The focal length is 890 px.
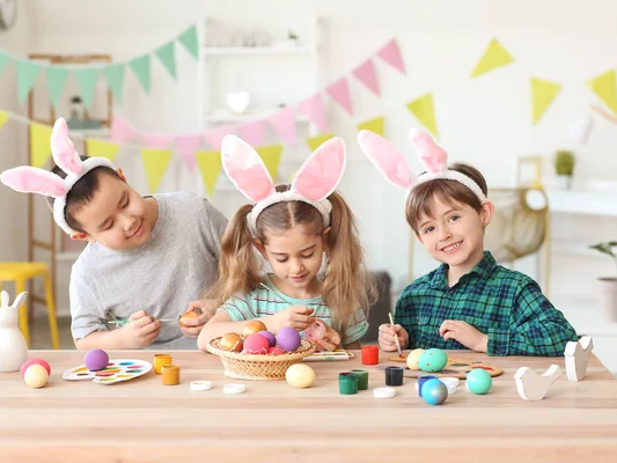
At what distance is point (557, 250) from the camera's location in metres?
5.38

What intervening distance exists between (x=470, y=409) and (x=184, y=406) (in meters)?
0.43

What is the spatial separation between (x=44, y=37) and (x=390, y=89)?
2196 mm

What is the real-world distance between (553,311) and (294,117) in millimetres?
3647

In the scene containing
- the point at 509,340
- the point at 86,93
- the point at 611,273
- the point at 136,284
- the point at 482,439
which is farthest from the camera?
the point at 611,273

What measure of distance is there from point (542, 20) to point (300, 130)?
1.60 m

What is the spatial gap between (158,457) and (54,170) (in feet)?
3.27

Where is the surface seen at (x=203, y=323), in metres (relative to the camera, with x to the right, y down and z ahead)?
(-0.22, 0.19, 1.87)

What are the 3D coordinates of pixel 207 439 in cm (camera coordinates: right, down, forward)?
(-14, 28, 120)

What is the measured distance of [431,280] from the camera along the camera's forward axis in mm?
1999

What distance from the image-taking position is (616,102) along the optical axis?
4.52 metres

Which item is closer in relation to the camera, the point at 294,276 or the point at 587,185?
the point at 294,276

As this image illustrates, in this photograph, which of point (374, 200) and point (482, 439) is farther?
point (374, 200)

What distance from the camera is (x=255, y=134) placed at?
514 centimetres

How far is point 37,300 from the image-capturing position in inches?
221

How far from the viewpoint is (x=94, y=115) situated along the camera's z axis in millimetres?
5668

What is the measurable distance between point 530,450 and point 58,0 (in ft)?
16.6

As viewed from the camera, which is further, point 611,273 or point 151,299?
point 611,273

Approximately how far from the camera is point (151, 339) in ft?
6.16

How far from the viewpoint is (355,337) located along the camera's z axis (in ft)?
6.28

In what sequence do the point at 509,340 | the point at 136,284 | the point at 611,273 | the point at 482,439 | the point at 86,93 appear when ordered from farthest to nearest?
1. the point at 611,273
2. the point at 86,93
3. the point at 136,284
4. the point at 509,340
5. the point at 482,439

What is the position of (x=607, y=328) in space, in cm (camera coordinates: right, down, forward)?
(122, 39, 366)

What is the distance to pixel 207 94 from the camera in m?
5.45
